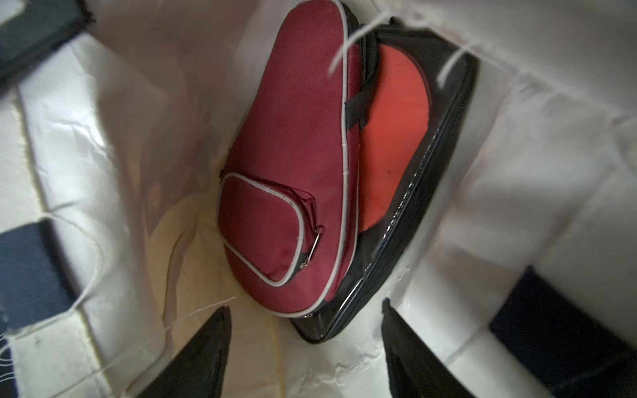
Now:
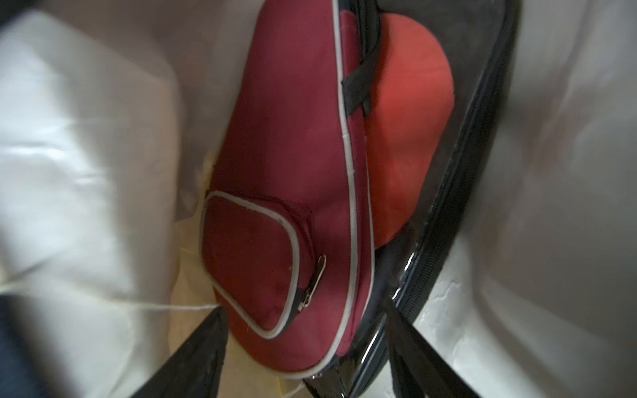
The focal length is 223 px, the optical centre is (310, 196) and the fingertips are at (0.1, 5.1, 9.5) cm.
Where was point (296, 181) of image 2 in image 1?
[302, 173]
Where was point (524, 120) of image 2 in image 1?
[463, 155]
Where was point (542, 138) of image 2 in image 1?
[471, 172]
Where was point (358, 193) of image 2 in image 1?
[349, 189]
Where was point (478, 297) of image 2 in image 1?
[419, 276]
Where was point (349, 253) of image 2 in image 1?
[339, 230]
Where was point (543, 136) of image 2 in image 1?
[472, 169]
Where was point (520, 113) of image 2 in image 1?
[462, 154]
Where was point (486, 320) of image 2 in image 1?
[421, 287]
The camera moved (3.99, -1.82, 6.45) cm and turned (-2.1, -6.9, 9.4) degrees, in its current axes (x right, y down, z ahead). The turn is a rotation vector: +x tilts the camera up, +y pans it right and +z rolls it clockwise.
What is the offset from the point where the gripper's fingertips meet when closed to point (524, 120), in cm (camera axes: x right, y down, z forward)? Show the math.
Match in image 1: (463, 155)
Lens distortion: small
Without the rotation = (463, 155) rotated by (2.1, 6.9, -9.4) degrees = (497, 113)
Disparity in x = 497 - 524 = -27 px
Pixels from centre = 497 - 310 = 187 px
Depth = (focal length * move right - pixels from centre * move ahead) / disparity = (223 * 3.99 - 187 * 6.45) / (-27) = (889.77 - 1206.15) / (-27) = -316.38 / (-27) = 11.7 cm
Right of the camera: about 11.2 cm
Down from the camera: about -3.7 cm
Offset = (right, down, depth) - fingertips = (11.2, -3.7, 11.7) - (0.1, 5.1, 9.5) = (11.1, -8.8, 2.2) cm
Between the fingers? no
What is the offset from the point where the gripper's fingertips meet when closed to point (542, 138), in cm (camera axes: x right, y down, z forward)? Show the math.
Match in image 1: (471, 172)
Lens distortion: small
Without the rotation = (471, 172) rotated by (2.1, 6.9, -9.4) degrees = (510, 130)
Disparity in x = 510 - 542 = -32 px
Pixels from centre = 510 - 310 = 200 px
Depth = (focal length * move right - pixels from centre * move ahead) / disparity = (223 * 3.99 - 200 * 6.45) / (-32) = (889.77 - 1290) / (-32) = -400.23 / (-32) = 12.5 cm
Right of the camera: about 13.1 cm
Down from the camera: about -3.0 cm
Offset = (right, down, depth) - fingertips = (13.1, -3.0, 12.5) - (0.1, 5.1, 9.5) = (13.0, -8.1, 3.0) cm
Between the fingers? no
